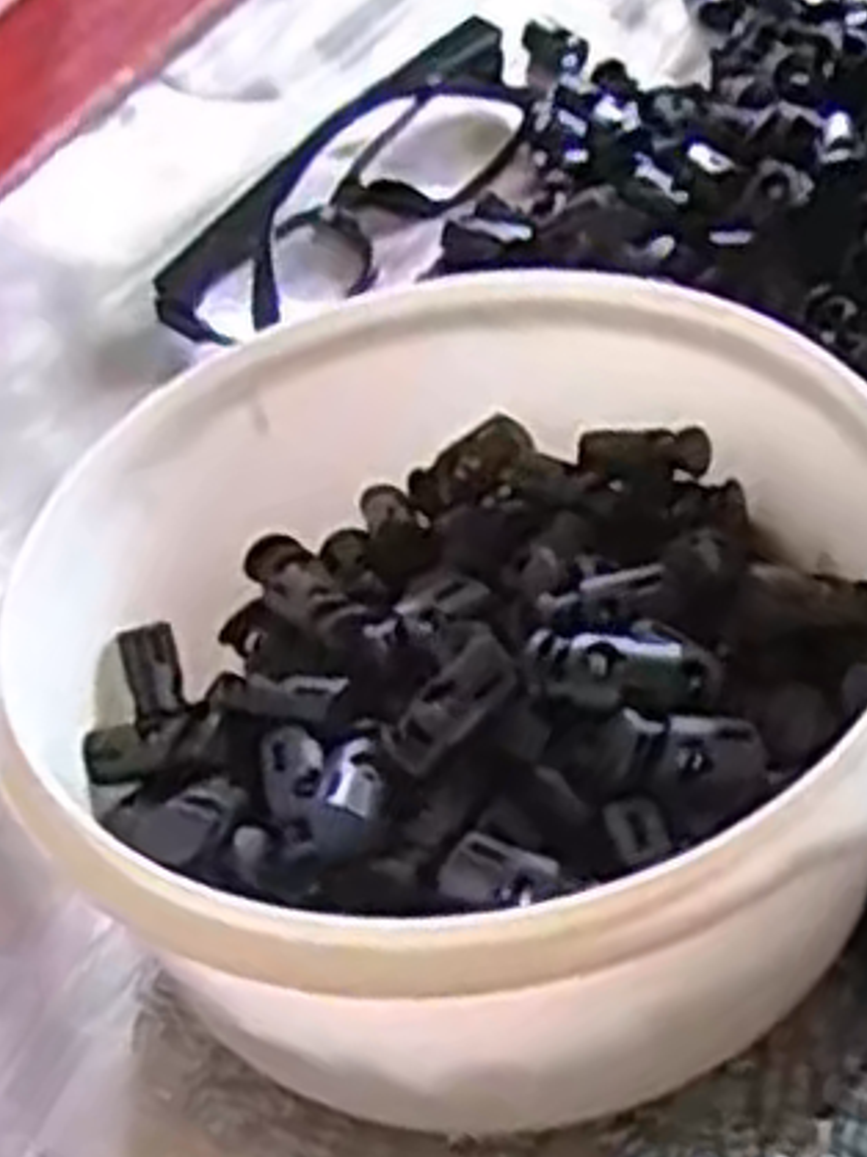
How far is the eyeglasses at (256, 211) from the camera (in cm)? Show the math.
Opposite edges: (159, 322), (501, 30)
Actual size ≈ 11.9 cm
Apparent size = √((501 - 159)² + (322 - 30)²) = 450 px
Focal length ≈ 1780 px
Depth = focal length × actual size / apparent size = 1780 × 11.9 / 450 = 47.1 cm
